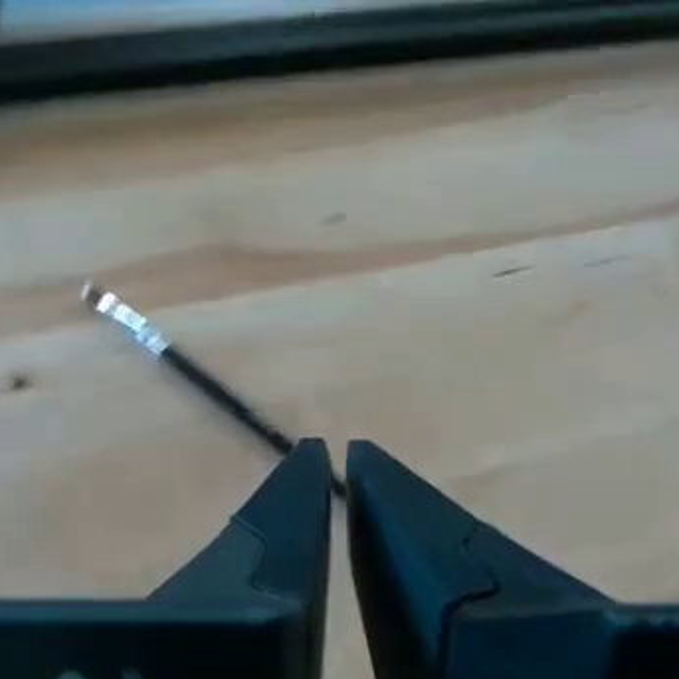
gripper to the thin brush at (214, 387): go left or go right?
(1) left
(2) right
1
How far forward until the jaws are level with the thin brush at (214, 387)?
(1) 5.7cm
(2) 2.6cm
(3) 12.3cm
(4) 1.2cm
3
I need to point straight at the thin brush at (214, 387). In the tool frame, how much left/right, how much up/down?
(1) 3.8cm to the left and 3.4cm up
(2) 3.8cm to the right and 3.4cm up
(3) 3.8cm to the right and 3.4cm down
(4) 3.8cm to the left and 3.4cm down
4
